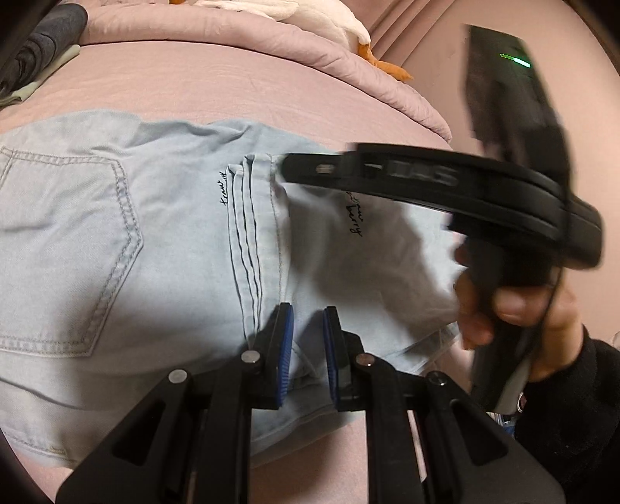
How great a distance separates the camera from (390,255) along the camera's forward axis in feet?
0.565

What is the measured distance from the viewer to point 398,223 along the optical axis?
19.3cm

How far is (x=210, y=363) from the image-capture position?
0.086 m

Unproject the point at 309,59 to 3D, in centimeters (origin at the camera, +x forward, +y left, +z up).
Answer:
(39.8, 0.4, 42.2)

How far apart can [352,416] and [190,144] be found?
18.3 centimetres

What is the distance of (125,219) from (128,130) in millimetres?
60

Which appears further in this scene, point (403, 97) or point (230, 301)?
point (403, 97)

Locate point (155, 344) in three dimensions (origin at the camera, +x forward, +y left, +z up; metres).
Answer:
(0.076, 0.063, -0.037)

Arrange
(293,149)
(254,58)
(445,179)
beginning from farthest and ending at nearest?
(254,58), (293,149), (445,179)

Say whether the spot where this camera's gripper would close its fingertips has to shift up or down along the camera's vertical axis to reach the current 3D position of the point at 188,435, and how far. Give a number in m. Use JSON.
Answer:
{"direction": "down", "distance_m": 0.018}

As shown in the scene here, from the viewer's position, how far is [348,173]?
80 millimetres

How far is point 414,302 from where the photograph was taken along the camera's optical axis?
16.6 centimetres

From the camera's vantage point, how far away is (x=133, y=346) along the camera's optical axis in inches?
2.74

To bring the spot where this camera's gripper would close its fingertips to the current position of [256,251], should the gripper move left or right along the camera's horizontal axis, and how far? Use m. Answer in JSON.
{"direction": "left", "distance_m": 0.029}

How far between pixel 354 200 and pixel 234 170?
0.087 m

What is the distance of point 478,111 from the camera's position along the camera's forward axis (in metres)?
0.065

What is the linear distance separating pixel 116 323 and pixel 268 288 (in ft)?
0.247

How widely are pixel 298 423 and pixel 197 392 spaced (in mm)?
56

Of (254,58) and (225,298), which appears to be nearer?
(225,298)

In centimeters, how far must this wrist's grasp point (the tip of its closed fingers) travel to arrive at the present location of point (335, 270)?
3.1

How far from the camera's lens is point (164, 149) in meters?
0.110

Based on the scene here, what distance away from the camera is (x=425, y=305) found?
0.560 ft

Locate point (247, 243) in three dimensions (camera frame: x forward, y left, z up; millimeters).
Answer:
(124, 34, 4)

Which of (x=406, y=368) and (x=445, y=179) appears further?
(x=406, y=368)

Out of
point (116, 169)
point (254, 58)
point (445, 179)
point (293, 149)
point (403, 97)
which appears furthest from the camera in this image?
point (403, 97)

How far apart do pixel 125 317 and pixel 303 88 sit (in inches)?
14.95

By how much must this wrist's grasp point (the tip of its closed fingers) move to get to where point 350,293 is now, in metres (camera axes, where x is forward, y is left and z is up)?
(0.012, -0.024, 0.009)
